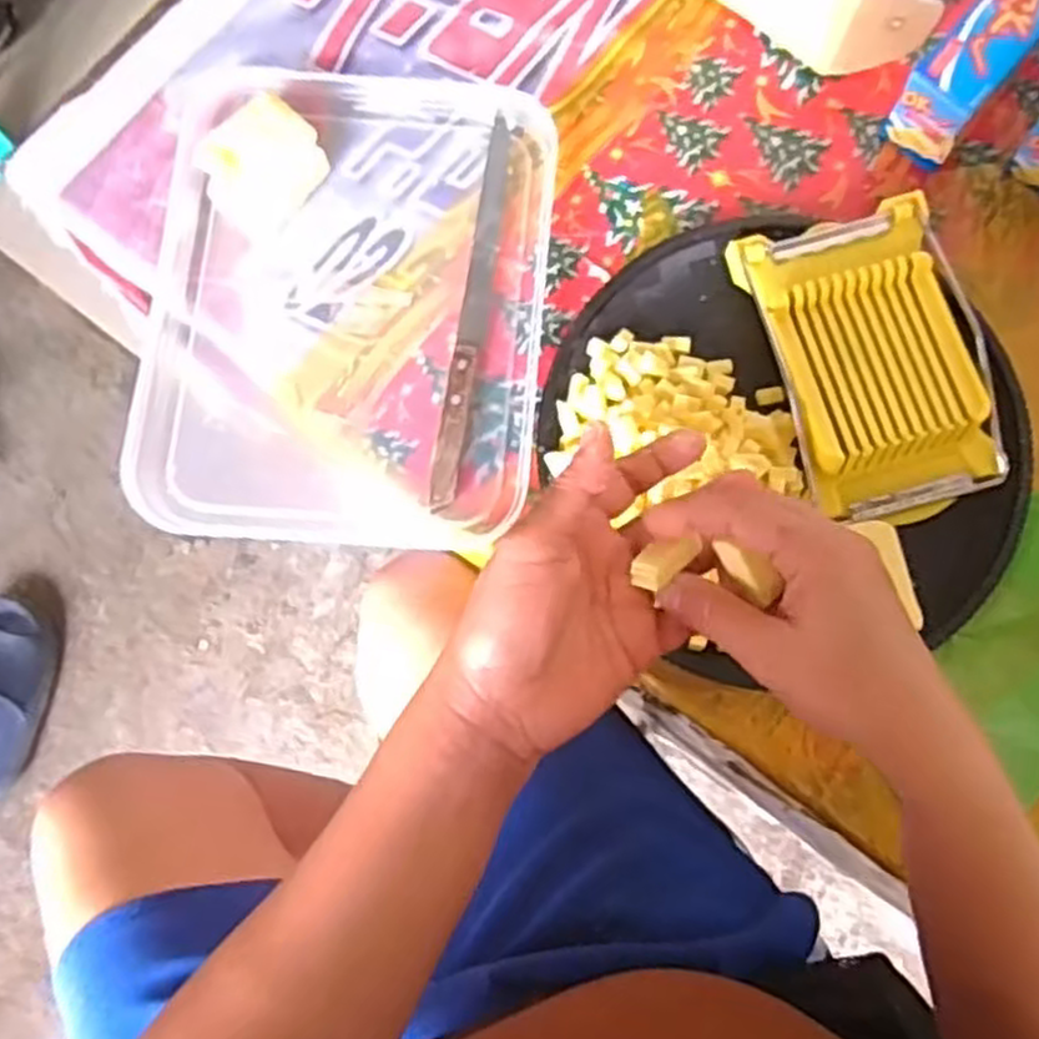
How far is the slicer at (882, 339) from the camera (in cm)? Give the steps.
Edge pixels: (826, 223), (933, 515)
Actual size ~ 19.2 cm
Size in pixels = sqrt((933 - 826)**2 + (515 - 223)**2) = 311 px
Focal length ~ 920 px
Distance = focal length * actual size / size in pixels = 920 * 19.2 / 311 = 56.8 cm
